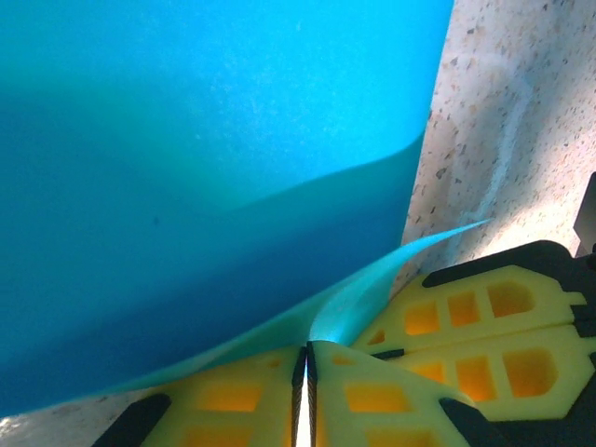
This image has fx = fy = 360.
Query: is pixel 134,284 further away than 30 millimetres from cam
Result: Yes
Query: If you measured from the camera, would pixel 85,110 or pixel 467,272 be closer?
Result: pixel 85,110
Query: which is deeper pixel 433,291 or the sheet at 205,140
Result: pixel 433,291
Query: how far away is pixel 106,420 from the camera in this shot
In mm, please. Leave out the unit.
Result: 64
Query: Tell me the distance from the viewpoint to pixel 241,223. In mm, please. Leave out the unit.
Result: 62
Query: Pixel 144,171 is how far from the camera? In mm, please. Leave out the unit.
Result: 48
